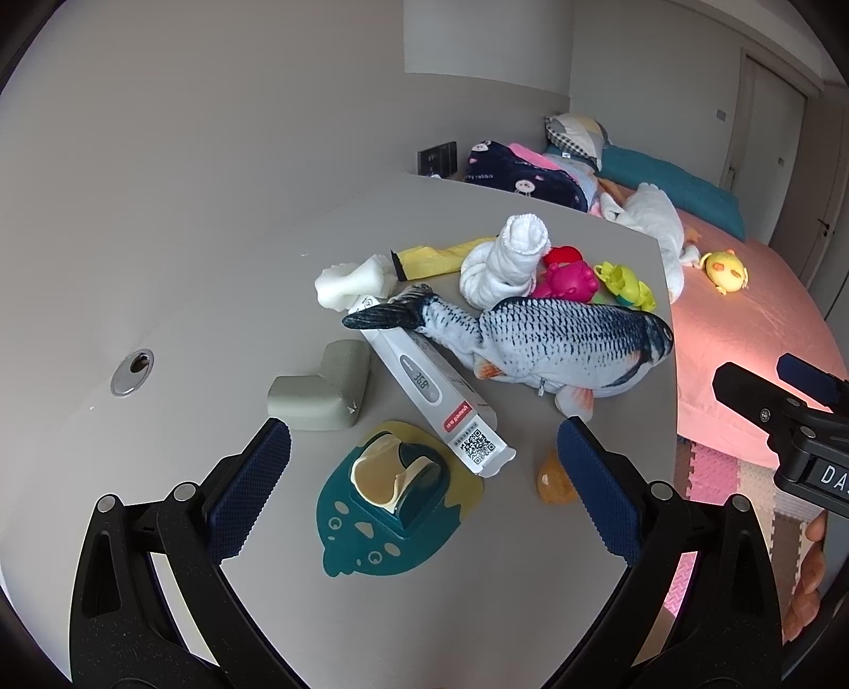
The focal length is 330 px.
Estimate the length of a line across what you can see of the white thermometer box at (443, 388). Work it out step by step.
Actual span ~ 3.4 cm
Opposite edges: (420, 410), (459, 374)
Span in the image = sqrt((459 - 420)**2 + (410 - 374)**2) = 53 px
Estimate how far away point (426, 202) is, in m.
0.484
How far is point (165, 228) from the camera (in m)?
0.251
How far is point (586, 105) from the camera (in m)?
2.040
